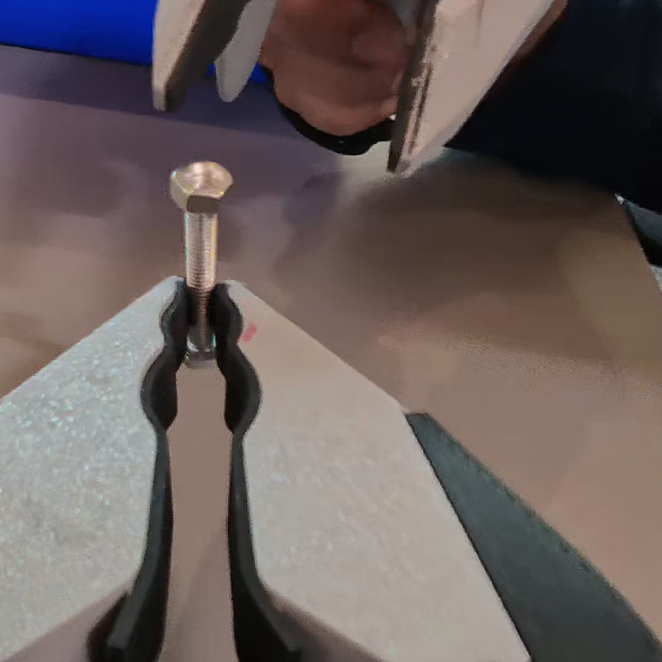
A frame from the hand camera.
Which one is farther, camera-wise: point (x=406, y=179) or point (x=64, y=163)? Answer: Point (x=406, y=179)
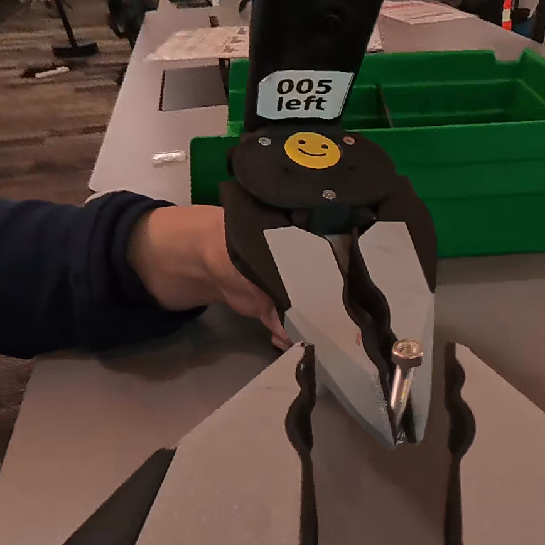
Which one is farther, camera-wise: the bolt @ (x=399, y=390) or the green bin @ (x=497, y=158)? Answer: The green bin
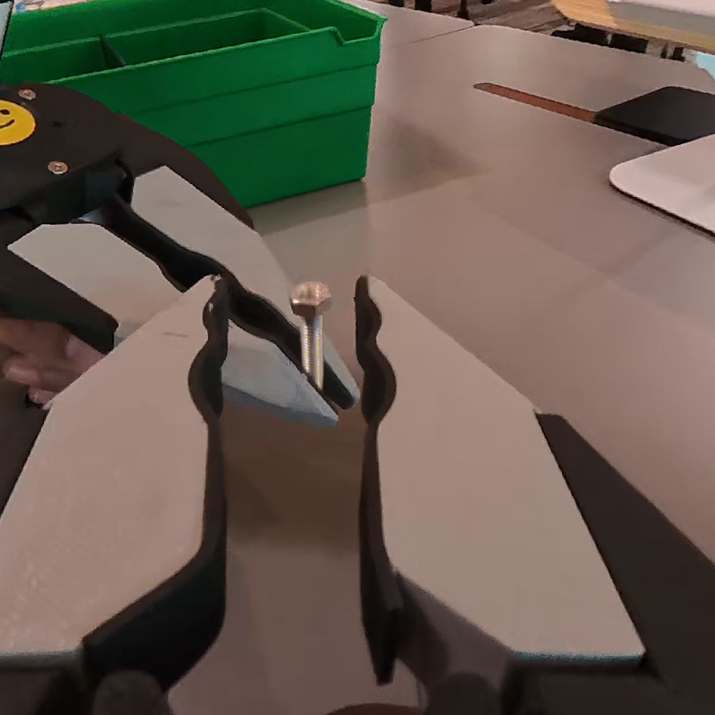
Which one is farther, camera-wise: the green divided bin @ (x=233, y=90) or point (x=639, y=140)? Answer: Point (x=639, y=140)
